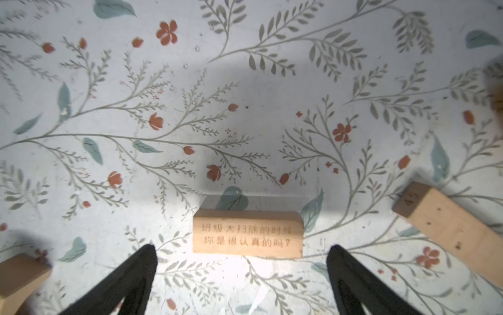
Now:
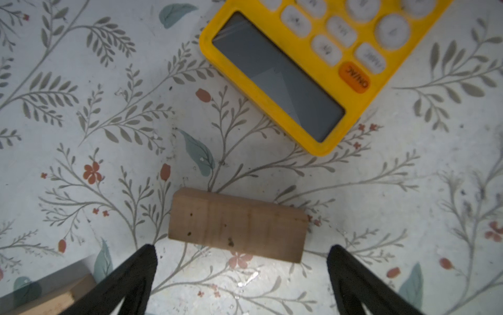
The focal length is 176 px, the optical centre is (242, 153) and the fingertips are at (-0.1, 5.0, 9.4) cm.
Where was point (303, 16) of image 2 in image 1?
out of view
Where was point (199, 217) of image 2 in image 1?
[444, 215]
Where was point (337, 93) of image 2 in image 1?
out of view
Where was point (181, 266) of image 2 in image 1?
[376, 242]
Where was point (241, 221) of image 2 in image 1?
[476, 234]
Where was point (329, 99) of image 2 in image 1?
out of view
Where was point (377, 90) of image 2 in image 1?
out of view
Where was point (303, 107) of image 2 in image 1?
out of view
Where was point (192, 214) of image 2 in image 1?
[439, 209]
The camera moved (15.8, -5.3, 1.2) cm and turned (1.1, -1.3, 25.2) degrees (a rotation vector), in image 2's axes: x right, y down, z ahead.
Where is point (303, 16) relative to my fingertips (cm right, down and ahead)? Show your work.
In image 1: out of view, so can't triangulate
Depth ~ 8.7 cm
Right of the camera ~ 3.0 cm
Down from the camera ~ -6.3 cm
From the fingertips = (right, down, depth) - fingertips = (3.0, -6.3, 8.7) - (-0.1, 5.0, 9.4) = (3.1, -11.3, -0.7) cm
Is that point where the fingertips would close? no
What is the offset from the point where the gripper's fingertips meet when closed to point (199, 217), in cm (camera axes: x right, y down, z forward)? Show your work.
In image 1: (444, 215)
Lens distortion: small
Without the rotation = (444, 215) rotated by (-1.1, 1.3, -25.2) degrees = (462, 125)
Shift in x = 462 - 199 = 263 px
Pixels from centre = 462 - 242 = 220 px
Depth = (focal length * move right - pixels from centre * move ahead) / shift = (176 * 15.8 - 220 * 1.2) / 263 = (2780.8 - 264) / 263 = 2516.8 / 263 = 9.6 cm
Right of the camera ~ -2.4 cm
Down from the camera ~ 3.2 cm
From the fingertips = (right, down, depth) - fingertips = (-2.4, 3.2, 9.6) - (-0.1, 5.0, 9.4) = (-2.3, -1.8, 0.2) cm
Is that point where the fingertips would close? maybe
